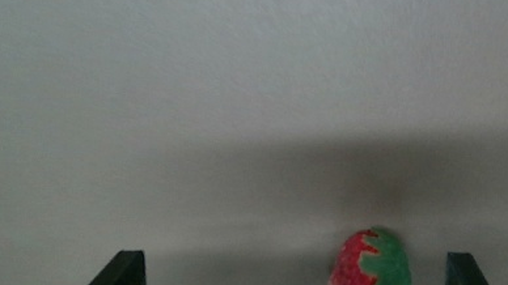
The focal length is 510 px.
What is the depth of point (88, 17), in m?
0.214
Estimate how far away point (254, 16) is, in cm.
21.2
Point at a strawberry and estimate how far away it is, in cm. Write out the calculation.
Pixel: (369, 281)
Opposite edges: (336, 258), (410, 282)
Apparent size = √((410 − 336)² + (282 − 258)²) = 78 px
Actual size ≈ 3.0 cm
Depth = focal length × actual size ÷ apparent size = 510 × 3.0 ÷ 78 = 19.6 cm
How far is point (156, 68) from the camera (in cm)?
21.4
